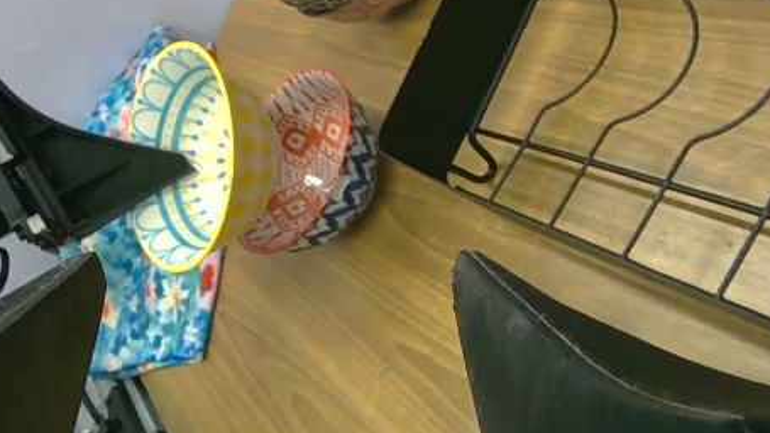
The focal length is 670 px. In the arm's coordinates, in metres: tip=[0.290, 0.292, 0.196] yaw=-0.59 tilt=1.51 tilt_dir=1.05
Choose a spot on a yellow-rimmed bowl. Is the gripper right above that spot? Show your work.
Yellow-rimmed bowl: pixel (190, 110)
Going straight down, the gripper lands at: (662, 407)
Offset right in the image ~ -0.166 m
Offset up in the image ~ 0.192 m
Image right, in the arm's axes = (cos(yaw), sin(yaw)) = (cos(-0.59), sin(-0.59)) = (0.831, -0.556)
Image up, in the arm's axes = (-sin(yaw), cos(yaw)) = (0.556, 0.831)
Move = offset right * image right + offset up * image up = -0.166 * (0.831, -0.556) + 0.192 * (0.556, 0.831) = (-0.031, 0.252) m
New position = tip + move = (0.290, 0.292) + (-0.031, 0.252) = (0.259, 0.544) m
Distance to move = sqrt((-0.031)**2 + 0.252**2) = 0.254 m
Lined up (within 0.02 m)? 0.254 >= 0.02, so no
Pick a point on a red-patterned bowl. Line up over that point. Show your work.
Red-patterned bowl: pixel (310, 102)
Going straight down, the gripper lands at: (662, 407)
Offset right in the image ~ -0.127 m
Offset up in the image ~ 0.204 m
Image right, in the arm's axes = (cos(yaw), sin(yaw)) = (cos(-0.59), sin(-0.59)) = (0.831, -0.556)
Image up, in the arm's axes = (-sin(yaw), cos(yaw)) = (0.556, 0.831)
Move = offset right * image right + offset up * image up = -0.127 * (0.831, -0.556) + 0.204 * (0.556, 0.831) = (0.008, 0.240) m
New position = tip + move = (0.290, 0.292) + (0.008, 0.240) = (0.298, 0.532) m
Distance to move = sqrt(0.008**2 + 0.240**2) = 0.240 m
Lined up before the move (within 0.02 m)? 0.240 >= 0.02, so no
